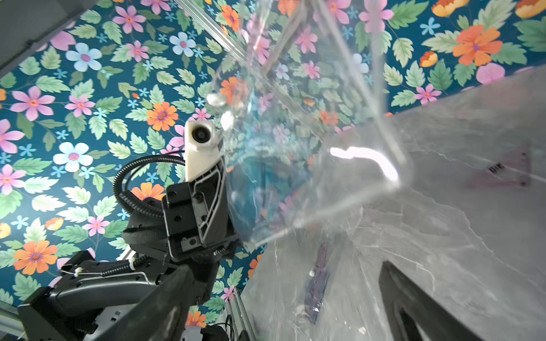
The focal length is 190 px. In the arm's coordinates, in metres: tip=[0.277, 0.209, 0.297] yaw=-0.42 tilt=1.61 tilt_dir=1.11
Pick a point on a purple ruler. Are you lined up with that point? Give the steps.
Purple ruler: at (319, 284)
Going straight down, the gripper lands: below the image
Gap right in the image: about -0.188 m
Gap up in the image: about 0.244 m
Image right, in the arm's axes = (cos(yaw), sin(yaw)) = (cos(-0.42), sin(-0.42)) = (0.913, -0.408)
Image up, in the arm's axes = (-sin(yaw), cos(yaw)) = (0.408, 0.913)
Move = gap right * image right + gap up * image up = -0.188 * (0.913, -0.408) + 0.244 * (0.408, 0.913) = (-0.072, 0.299) m
New position = tip + move = (0.277, 0.209) + (-0.072, 0.299) = (0.205, 0.508) m
Length of the move = sqrt((-0.072)^2 + 0.299^2) = 0.308 m
Lined up (within 0.02 m)? 0.308 >= 0.02, so no
